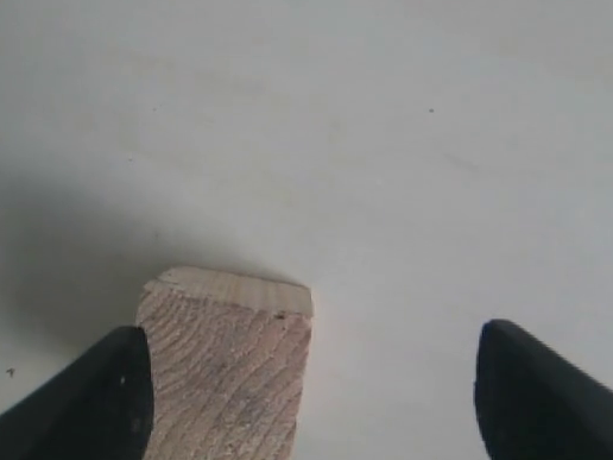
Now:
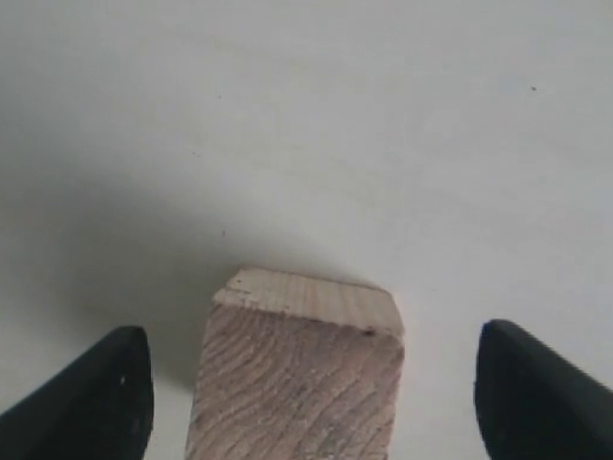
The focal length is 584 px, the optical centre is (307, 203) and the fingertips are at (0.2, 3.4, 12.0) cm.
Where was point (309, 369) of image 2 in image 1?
[228, 348]
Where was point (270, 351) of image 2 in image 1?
[194, 333]
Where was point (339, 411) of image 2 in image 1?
[255, 385]
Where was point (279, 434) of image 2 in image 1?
[202, 406]
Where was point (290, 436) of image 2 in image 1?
[211, 408]
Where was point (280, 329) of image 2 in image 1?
[204, 314]
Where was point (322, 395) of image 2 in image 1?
[240, 371]
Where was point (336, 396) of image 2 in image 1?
[252, 372]
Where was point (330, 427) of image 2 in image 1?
[247, 399]
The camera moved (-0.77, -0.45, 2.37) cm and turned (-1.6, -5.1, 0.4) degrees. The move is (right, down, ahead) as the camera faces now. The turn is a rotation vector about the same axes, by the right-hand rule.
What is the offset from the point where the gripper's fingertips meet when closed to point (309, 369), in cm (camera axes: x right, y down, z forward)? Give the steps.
In image 1: (228, 348)
Lens distortion: small
Corrected for the turn = (228, 348) rotated by (1.6, 5.1, -0.4) degrees = (282, 330)
Shift in y = 330 - 369 = -39 px
Pixels from centre = 330 - 203 = 127 px
Depth = (focal length · move down - pixels from centre · move ahead) / shift = (584 · (-0.45) - 127 · 2.37) / (-39) = (-262.8 - 300.99) / (-39) = -563.79 / (-39) = 14.5 cm
Right of the camera = (x - centre x) · depth / focal length = (309 - 307) · 14.5 / 584 = 0.0 cm
Down from the camera = (y - centre y) · depth / focal length = (369 - 203) · 14.5 / 584 = 4.1 cm
From the fingertips = (right, down, depth) - fingertips = (0.0, 4.1, 14.5) - (0.2, 3.4, 12.0) = (-0.2, 0.7, 2.5) cm
Would the fingertips close on that exact spot? no
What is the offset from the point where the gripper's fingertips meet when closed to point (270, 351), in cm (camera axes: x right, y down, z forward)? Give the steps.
In image 1: (194, 333)
Lens distortion: small
Corrected for the turn = (194, 333) rotated by (1.6, 5.1, -0.4) degrees = (248, 315)
Shift in y = 315 - 351 = -36 px
Pixels from centre = 315 - 203 = 112 px
Depth = (focal length · move down - pixels from centre · move ahead) / shift = (584 · (-0.45) - 112 · 2.37) / (-36) = (-262.8 - 265.44) / (-36) = -528.24 / (-36) = 14.7 cm
Right of the camera = (x - centre x) · depth / focal length = (270 - 307) · 14.7 / 584 = -0.9 cm
Down from the camera = (y - centre y) · depth / focal length = (351 - 203) · 14.7 / 584 = 3.7 cm
From the fingertips = (right, down, depth) - fingertips = (-0.9, 3.7, 14.7) - (0.2, 3.4, 12.0) = (-1.1, 0.3, 2.7) cm
Would the fingertips close on that exact spot? no
